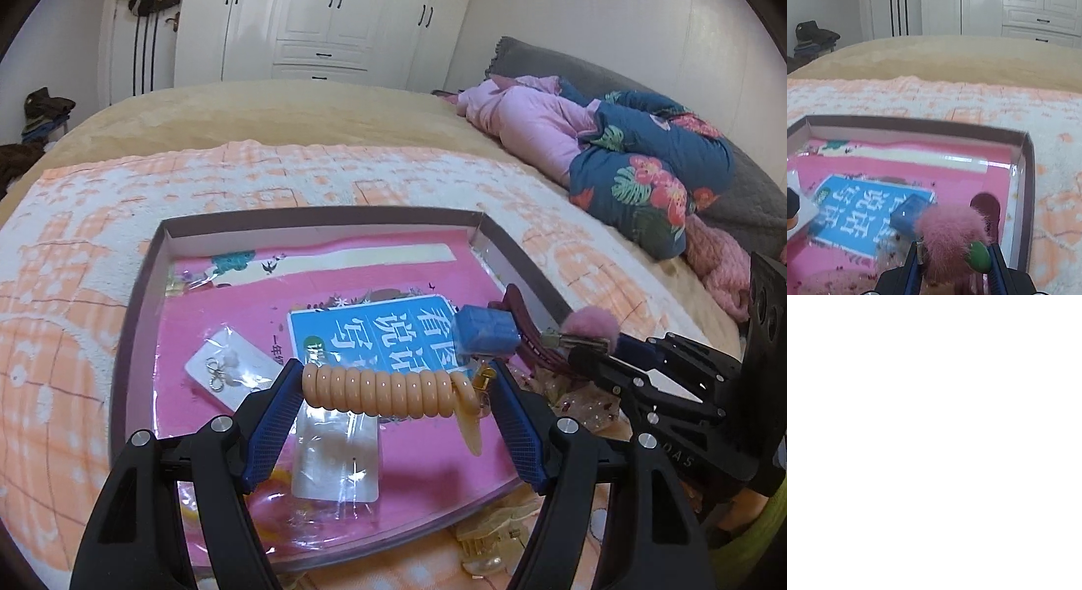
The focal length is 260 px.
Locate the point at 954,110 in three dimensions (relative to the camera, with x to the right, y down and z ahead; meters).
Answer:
(0.029, -0.055, 0.380)

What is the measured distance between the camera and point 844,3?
102.21 inches

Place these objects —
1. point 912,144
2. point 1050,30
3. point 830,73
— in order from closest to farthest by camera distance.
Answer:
point 912,144
point 830,73
point 1050,30

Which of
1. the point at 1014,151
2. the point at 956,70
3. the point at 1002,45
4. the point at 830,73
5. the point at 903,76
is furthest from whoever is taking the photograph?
the point at 1002,45

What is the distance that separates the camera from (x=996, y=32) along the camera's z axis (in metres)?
2.292

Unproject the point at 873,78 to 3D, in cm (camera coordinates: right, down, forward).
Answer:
(-15.2, -17.4, 60.6)

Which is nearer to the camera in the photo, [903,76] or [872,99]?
[872,99]

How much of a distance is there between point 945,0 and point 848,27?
127.2 centimetres

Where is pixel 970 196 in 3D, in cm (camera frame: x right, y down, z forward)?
(3.3, 4.4, 22.8)

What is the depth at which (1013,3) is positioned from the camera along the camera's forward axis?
2.092m

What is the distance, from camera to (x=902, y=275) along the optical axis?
0.086 metres

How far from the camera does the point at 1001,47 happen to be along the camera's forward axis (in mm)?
1033

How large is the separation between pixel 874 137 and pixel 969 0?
2.394 meters

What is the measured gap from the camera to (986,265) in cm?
9.2

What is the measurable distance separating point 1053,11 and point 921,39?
5.029 feet

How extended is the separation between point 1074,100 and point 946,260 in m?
0.473

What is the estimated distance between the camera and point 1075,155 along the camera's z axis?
0.270 metres

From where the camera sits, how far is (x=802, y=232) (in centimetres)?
19.2

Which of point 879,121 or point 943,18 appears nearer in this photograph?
point 879,121

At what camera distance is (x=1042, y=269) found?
0.154m

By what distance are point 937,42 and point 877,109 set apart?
0.868m

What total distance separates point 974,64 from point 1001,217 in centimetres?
59.2

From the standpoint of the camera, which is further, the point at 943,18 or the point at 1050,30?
the point at 943,18
